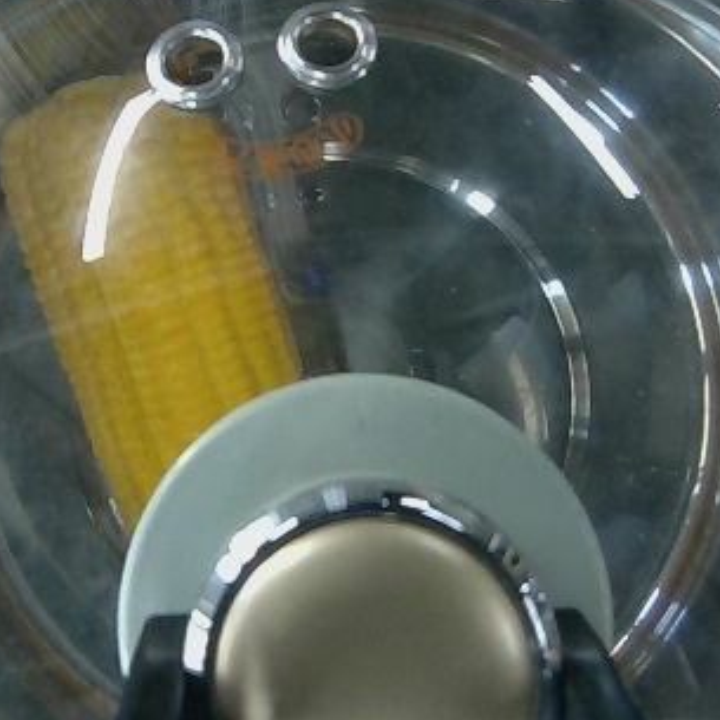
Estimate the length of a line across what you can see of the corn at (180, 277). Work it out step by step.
True size ≈ 4.2 cm
Edge pixels: (47, 325), (261, 249)
Size in pixels = √((261 - 47)² + (325 - 249)²) = 227 px
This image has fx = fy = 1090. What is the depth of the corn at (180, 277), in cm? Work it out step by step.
Distance from the camera = focal length × true size / size in pixels = 1090 × 4.2 / 227 = 20.2 cm
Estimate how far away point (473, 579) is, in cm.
13.2
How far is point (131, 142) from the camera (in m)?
0.198
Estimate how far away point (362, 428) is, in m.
0.150
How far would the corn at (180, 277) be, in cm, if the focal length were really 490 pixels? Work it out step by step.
Distance from the camera = focal length × true size / size in pixels = 490 × 4.2 / 227 = 9.1 cm
